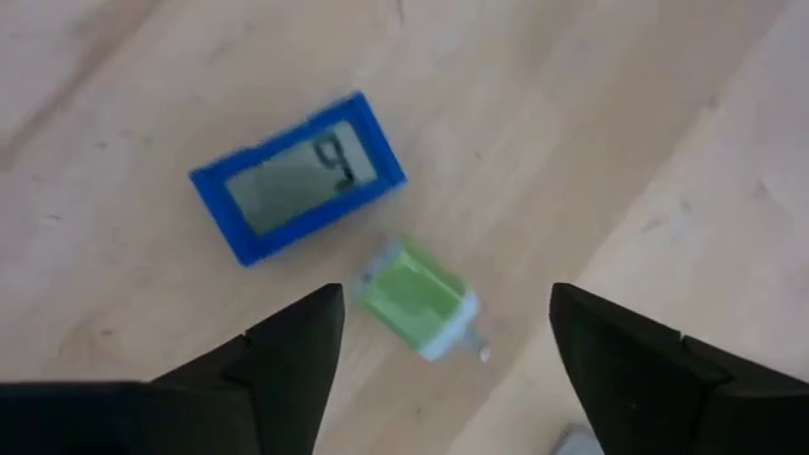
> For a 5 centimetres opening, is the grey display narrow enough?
yes
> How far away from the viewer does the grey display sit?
The depth at the grey display is 13.9 centimetres.
